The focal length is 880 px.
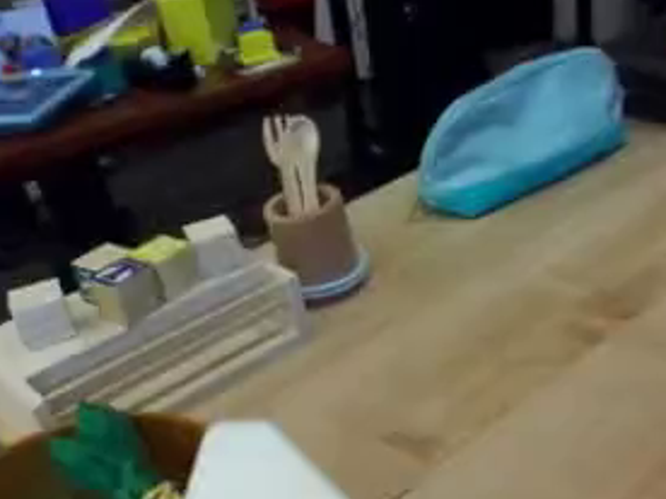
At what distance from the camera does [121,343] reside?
1.838 ft

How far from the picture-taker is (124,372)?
554mm

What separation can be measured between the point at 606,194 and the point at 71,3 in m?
1.399

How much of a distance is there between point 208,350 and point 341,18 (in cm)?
241.7

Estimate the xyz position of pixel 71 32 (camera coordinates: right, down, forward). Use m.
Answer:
(-0.518, -0.431, 1.871)

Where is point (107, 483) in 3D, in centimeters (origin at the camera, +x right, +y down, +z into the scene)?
(-9.2, 9.6, 36.6)

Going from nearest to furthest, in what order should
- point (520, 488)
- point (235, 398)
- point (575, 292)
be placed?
1. point (520, 488)
2. point (235, 398)
3. point (575, 292)

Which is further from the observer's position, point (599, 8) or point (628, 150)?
point (599, 8)

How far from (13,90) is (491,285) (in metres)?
1.231

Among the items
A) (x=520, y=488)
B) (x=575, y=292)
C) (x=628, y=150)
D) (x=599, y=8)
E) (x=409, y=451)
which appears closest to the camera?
(x=520, y=488)

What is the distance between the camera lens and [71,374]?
0.544m

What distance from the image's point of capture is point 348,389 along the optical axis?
21.76 inches

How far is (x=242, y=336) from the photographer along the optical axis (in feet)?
1.949

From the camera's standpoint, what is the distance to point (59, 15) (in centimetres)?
183.2

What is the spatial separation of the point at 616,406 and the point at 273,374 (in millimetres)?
222

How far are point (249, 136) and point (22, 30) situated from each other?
154.5cm

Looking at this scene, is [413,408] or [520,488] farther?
[413,408]

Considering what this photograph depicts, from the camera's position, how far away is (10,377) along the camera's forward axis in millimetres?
536

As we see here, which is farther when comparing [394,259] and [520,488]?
[394,259]

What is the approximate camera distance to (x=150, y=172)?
312.9 cm

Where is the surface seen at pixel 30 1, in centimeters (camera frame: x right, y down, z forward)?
(-56.3, -46.4, 177.1)

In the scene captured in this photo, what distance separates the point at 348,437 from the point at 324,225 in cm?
18.1

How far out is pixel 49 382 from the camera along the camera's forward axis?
0.538 metres
